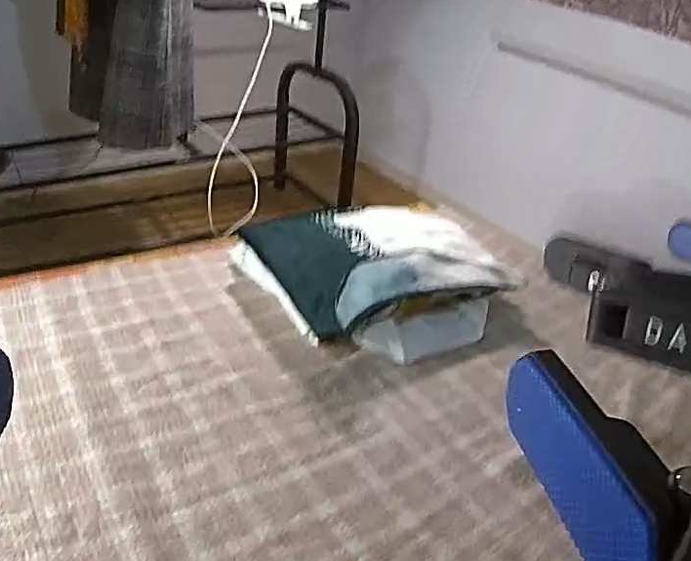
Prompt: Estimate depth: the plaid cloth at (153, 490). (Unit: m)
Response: approx. 0.394 m

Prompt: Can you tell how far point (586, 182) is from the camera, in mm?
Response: approx. 1221 mm

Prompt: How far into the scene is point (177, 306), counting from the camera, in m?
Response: approx. 0.591 m

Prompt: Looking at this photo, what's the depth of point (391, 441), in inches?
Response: approx. 18.6 in

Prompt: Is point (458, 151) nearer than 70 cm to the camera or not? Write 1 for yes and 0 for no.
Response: 0

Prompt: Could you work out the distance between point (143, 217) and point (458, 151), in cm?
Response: approx. 81.7 cm

